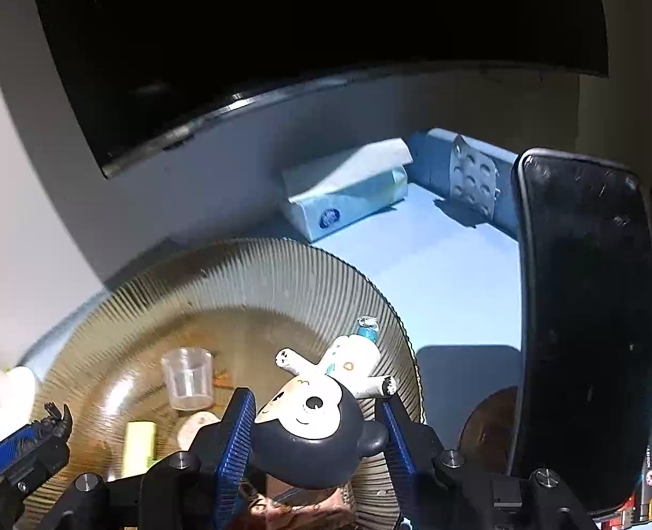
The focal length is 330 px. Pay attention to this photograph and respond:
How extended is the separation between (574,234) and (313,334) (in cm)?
19.0

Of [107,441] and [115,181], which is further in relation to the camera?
[115,181]

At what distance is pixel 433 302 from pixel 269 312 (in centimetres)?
13.3

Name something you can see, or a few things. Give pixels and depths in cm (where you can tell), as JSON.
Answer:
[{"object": "clear plastic cup", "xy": [187, 379]}, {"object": "desk", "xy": [458, 306], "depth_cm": 25.0}]

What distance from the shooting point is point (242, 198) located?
1.238 ft

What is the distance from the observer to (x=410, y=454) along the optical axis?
0.077 meters

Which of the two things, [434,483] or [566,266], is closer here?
[434,483]

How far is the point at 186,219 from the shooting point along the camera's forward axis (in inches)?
13.94

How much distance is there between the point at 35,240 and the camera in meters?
0.261

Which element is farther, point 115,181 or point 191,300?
point 115,181

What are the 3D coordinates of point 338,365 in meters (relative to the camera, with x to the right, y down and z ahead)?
(0.005, 0.041, 0.132)

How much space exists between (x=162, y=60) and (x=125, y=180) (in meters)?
0.159

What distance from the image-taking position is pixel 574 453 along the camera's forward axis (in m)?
0.086

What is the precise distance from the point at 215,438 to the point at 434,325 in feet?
0.646

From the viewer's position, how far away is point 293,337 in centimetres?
24.9

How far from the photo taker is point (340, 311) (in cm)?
20.9

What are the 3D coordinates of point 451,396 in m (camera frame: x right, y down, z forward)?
(0.083, 0.083, 0.192)

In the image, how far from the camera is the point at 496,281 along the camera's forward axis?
0.864 ft
